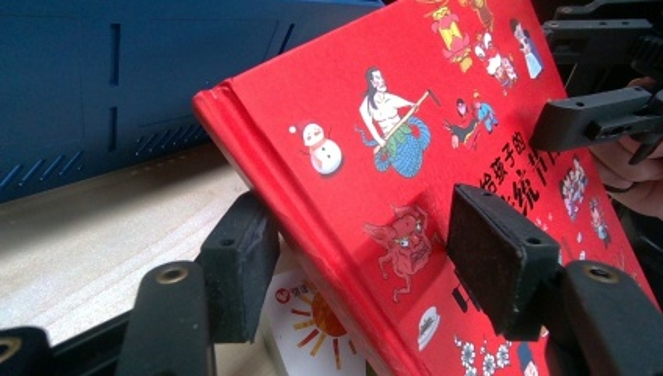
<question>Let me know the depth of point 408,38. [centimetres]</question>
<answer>10.1 centimetres</answer>
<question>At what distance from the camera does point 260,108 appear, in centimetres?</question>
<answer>7.2 centimetres</answer>
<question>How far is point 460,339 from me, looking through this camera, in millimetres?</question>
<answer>97 millimetres</answer>
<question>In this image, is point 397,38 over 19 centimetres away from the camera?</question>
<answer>no</answer>
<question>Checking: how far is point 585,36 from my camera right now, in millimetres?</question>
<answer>178 millimetres</answer>
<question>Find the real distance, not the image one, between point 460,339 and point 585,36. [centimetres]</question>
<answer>17.7 centimetres</answer>
